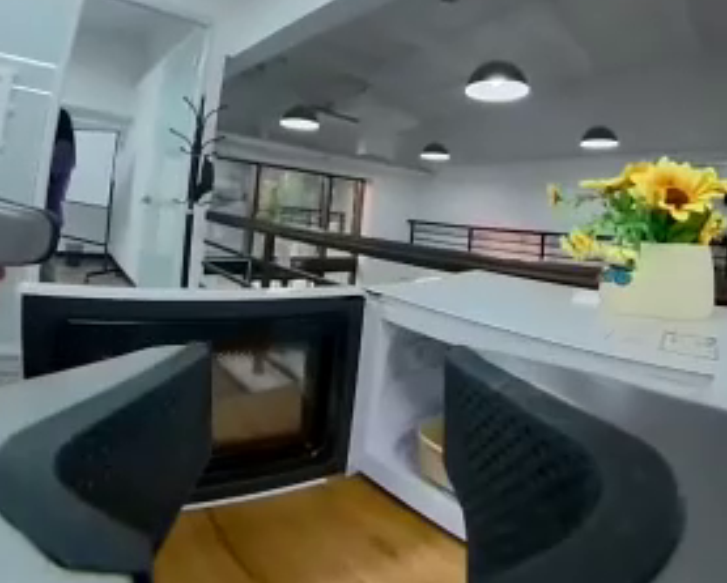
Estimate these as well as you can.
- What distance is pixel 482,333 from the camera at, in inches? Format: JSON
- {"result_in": 13.3}
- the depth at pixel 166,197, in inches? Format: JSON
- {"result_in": 91.2}
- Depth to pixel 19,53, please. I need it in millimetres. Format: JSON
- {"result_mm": 1351}
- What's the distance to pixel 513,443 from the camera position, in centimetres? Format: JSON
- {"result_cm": 7.8}
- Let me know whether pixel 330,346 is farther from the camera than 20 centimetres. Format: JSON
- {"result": true}
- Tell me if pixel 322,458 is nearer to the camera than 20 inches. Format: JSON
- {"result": true}
